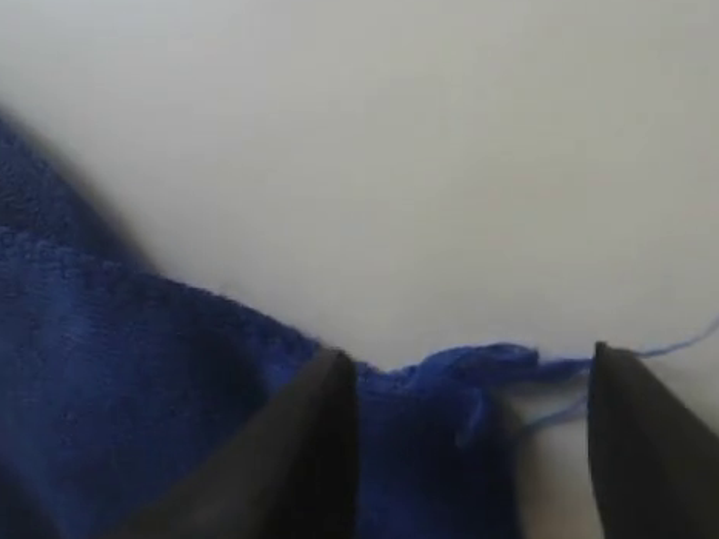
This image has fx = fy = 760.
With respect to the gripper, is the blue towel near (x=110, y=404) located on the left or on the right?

left

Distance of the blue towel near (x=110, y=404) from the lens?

approximately 0.139 meters

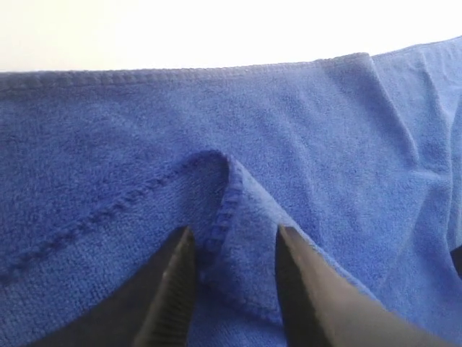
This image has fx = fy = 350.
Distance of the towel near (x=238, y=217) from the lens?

approximately 0.129 meters

